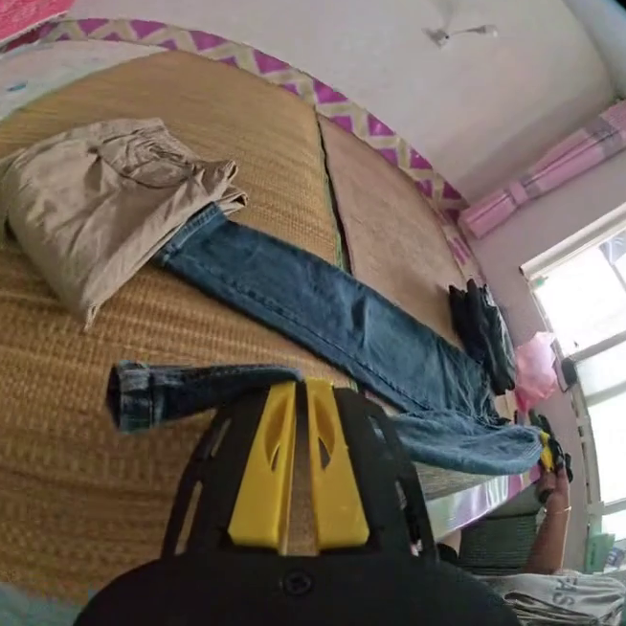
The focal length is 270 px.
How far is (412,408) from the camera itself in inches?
34.09

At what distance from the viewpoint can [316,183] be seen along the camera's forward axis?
1.375 meters

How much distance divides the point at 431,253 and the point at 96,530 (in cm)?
233.6

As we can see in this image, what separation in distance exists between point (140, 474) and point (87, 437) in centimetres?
11.8

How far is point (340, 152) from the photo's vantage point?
1999mm

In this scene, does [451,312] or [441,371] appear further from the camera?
[451,312]

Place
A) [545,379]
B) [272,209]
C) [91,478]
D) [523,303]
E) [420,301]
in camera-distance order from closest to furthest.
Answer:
[91,478], [272,209], [420,301], [545,379], [523,303]

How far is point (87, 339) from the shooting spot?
0.419 meters

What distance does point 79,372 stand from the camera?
383mm

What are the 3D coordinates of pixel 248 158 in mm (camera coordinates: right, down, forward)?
(-282, -720, 1141)

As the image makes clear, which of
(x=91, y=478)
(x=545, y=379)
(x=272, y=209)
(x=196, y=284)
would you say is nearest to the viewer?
(x=91, y=478)

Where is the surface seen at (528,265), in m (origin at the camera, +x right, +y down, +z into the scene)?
(2.690, -0.750, 2.807)

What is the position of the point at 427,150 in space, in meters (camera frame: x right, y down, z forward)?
(1.426, -2.138, 3.039)

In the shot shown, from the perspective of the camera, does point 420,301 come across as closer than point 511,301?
Yes

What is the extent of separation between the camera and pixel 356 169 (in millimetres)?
1969

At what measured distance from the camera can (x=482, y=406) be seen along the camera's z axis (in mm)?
1205

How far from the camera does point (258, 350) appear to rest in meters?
0.648

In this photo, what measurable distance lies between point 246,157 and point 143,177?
1.847 feet

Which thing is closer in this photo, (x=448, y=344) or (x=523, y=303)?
(x=448, y=344)

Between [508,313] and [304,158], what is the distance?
2.908 m

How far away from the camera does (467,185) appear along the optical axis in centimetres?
334.4

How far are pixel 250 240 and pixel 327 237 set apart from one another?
40.9 cm

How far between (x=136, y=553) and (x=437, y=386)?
114.9 cm
